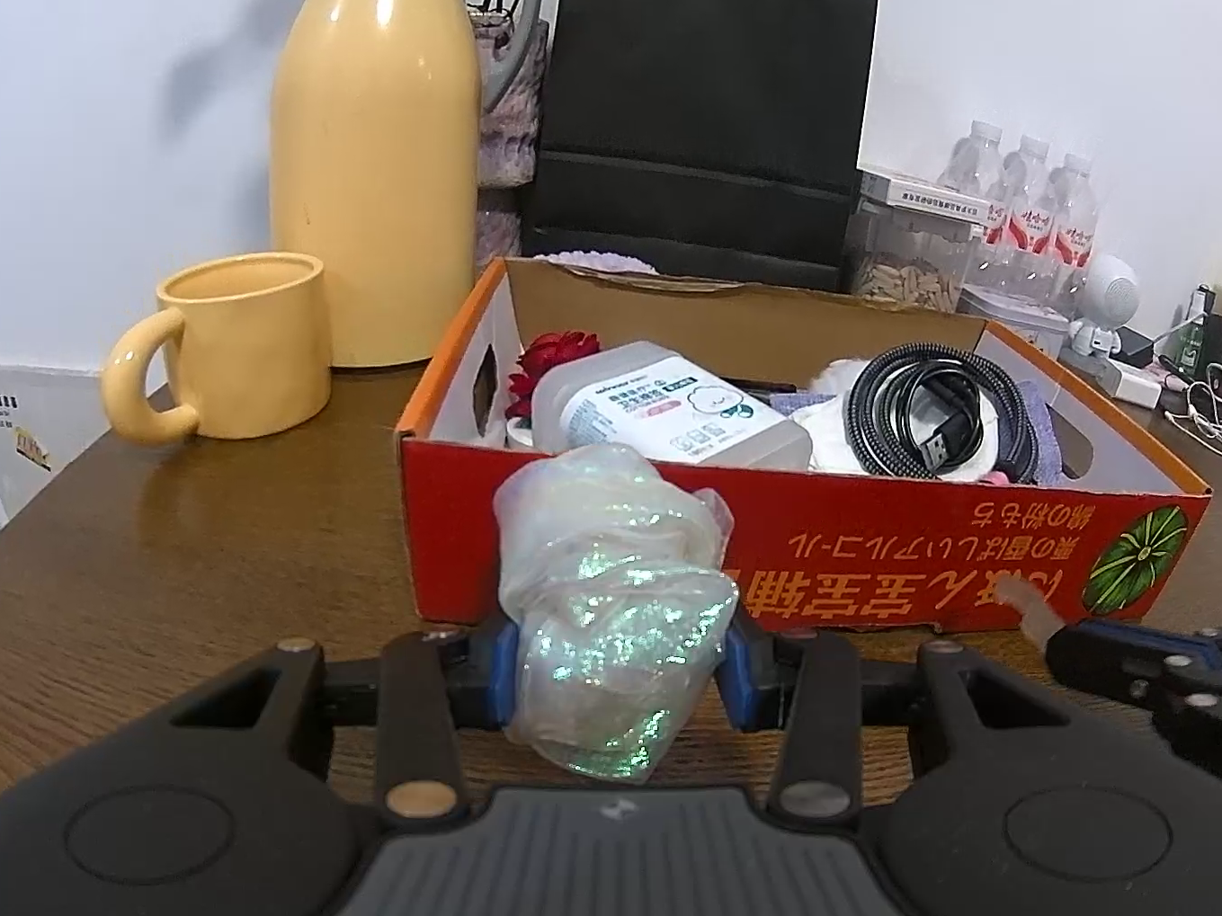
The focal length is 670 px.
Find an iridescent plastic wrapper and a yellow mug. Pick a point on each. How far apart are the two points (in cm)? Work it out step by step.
Iridescent plastic wrapper: at (617, 593), depth ≈ 11.8 cm
Yellow mug: at (242, 326), depth ≈ 27.8 cm
Offset in the image plane ≈ 19.8 cm
Depth offset = 27.8 - 11.8 = 16.0 cm
Distance = √(offset in the image plane² + depth offset²) = √(19.8² + 16.0²) = 25.5 cm
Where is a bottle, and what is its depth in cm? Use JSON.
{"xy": [976, 168], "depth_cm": 53.9}
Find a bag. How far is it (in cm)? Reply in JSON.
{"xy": [707, 83], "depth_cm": 46.1}
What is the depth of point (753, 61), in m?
0.45
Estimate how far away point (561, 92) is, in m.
0.47
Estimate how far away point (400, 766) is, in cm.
6.5
